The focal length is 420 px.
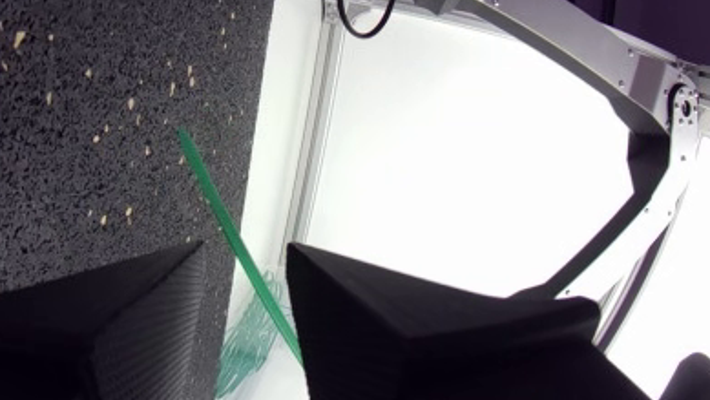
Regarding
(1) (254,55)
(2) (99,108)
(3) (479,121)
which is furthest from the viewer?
(3) (479,121)

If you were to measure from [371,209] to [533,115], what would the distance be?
1.195 feet

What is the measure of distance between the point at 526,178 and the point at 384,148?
292 millimetres

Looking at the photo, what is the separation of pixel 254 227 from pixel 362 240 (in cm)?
34.5

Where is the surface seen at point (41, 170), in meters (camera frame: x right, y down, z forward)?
(-0.110, -0.007, 0.116)

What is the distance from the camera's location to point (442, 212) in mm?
808

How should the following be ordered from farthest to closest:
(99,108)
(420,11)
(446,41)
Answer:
1. (446,41)
2. (420,11)
3. (99,108)

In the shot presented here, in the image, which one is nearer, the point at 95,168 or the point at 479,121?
the point at 95,168

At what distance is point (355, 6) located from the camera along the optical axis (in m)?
0.649

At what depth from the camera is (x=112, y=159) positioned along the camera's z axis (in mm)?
162

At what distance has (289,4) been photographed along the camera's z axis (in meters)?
0.439

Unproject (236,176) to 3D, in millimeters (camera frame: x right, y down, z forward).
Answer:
(-104, -20, 355)

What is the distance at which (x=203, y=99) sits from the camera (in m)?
0.244

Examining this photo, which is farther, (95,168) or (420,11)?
(420,11)

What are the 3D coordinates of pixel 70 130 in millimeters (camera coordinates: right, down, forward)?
(-106, -24, 127)

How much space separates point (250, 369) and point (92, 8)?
55.9 centimetres

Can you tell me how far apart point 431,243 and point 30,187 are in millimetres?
776

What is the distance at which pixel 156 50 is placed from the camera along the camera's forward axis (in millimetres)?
173

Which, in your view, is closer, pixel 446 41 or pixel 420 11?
pixel 420 11

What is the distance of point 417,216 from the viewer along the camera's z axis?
0.816m

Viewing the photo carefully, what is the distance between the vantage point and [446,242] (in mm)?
829

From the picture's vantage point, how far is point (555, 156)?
751mm
